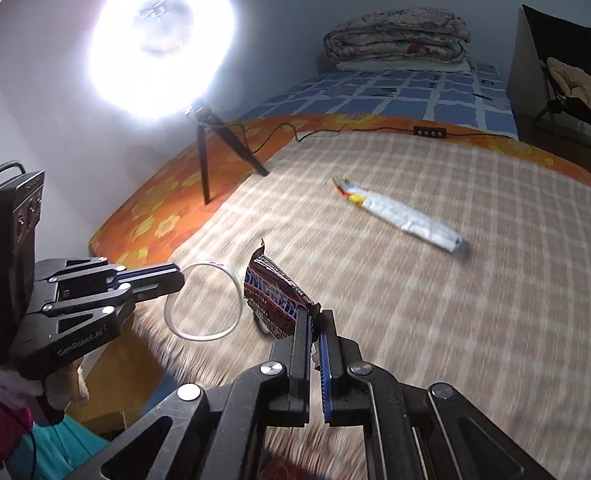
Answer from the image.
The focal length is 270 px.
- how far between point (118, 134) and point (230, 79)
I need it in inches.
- A string stretched from point (118, 134) to point (230, 79) would measure 20.0 inches.
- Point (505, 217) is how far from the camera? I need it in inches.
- Point (505, 217) is at a depth of 10.6 inches.
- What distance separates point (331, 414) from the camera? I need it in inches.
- The depth of point (331, 414) is 2.6 inches.
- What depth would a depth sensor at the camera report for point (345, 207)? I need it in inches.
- The distance from the camera to point (345, 207) is 14.2 inches.
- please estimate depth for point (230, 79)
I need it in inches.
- Judging by eye, point (230, 79) is 36.1 inches from the camera.
